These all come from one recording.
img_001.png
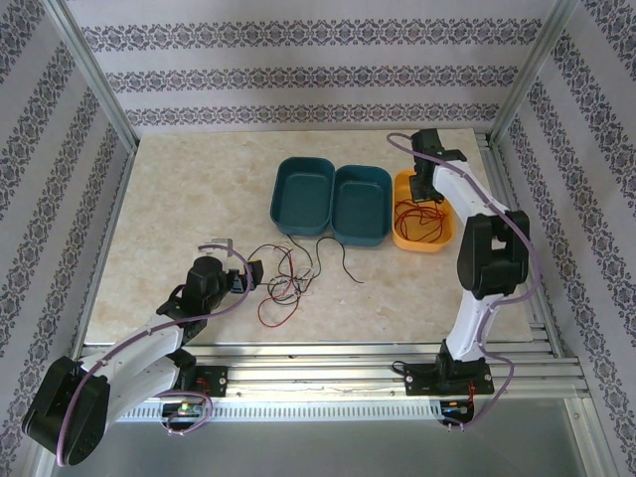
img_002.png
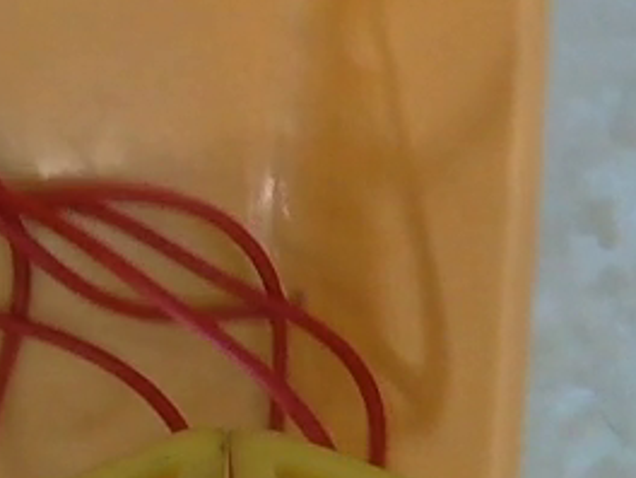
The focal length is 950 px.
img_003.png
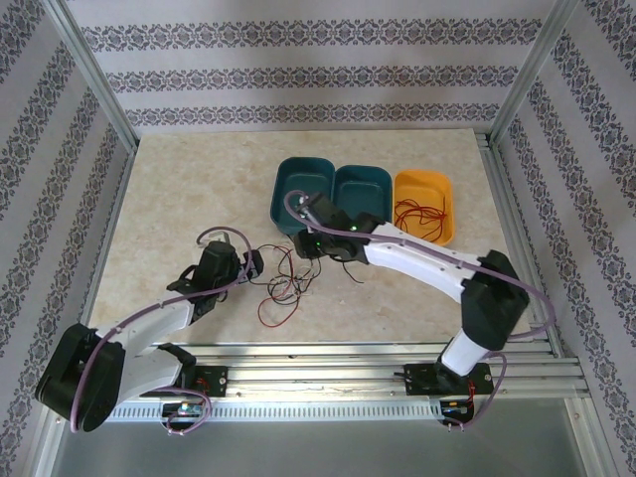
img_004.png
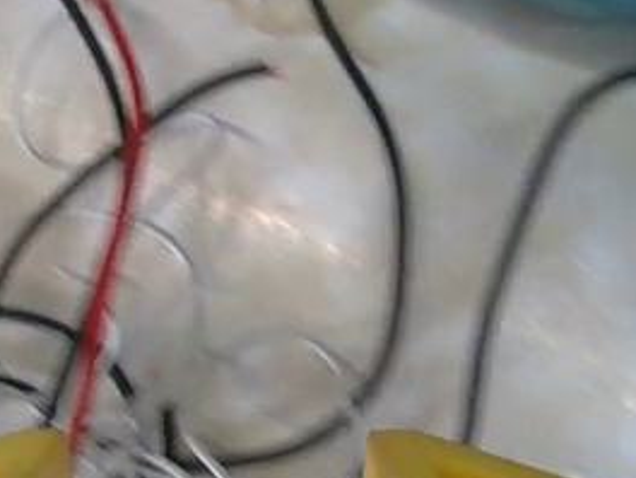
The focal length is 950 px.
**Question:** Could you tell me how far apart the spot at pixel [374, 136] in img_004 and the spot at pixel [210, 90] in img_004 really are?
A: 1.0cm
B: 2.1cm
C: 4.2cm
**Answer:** C

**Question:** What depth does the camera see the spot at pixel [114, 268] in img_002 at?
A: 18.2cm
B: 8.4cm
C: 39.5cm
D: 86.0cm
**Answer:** A

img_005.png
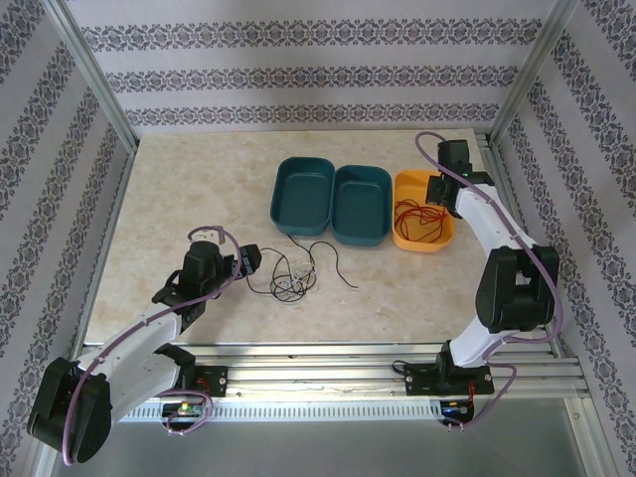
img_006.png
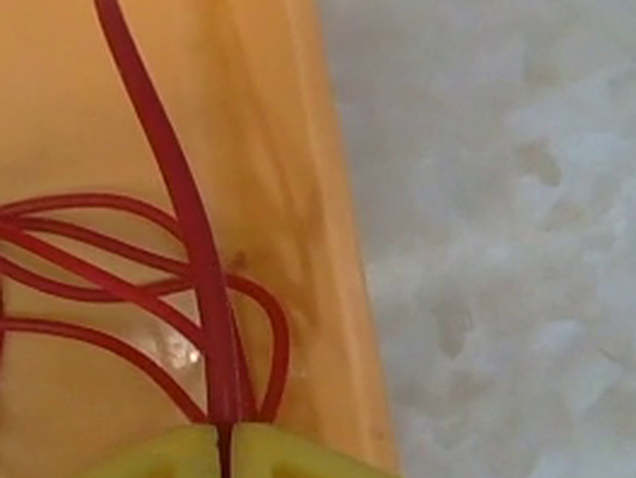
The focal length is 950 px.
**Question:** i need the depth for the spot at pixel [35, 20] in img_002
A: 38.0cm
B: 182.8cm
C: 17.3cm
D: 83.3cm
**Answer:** C

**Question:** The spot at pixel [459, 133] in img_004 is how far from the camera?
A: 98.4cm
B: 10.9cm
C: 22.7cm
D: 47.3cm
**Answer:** C

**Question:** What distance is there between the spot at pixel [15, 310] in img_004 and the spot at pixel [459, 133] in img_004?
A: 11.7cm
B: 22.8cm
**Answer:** A

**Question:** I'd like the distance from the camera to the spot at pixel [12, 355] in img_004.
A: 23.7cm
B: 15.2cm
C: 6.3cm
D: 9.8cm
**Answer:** A

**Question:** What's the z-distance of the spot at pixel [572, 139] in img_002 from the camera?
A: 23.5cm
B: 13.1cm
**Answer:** A

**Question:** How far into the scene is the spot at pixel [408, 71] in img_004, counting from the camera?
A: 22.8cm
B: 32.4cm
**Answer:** A

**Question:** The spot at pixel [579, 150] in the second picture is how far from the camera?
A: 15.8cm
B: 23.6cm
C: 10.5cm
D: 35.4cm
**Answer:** B

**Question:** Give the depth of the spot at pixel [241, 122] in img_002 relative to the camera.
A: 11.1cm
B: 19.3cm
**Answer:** B

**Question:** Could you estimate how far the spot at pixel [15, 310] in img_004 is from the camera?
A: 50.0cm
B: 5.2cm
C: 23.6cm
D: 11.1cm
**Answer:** C

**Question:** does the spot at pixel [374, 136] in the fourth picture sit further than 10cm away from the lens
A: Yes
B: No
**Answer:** A

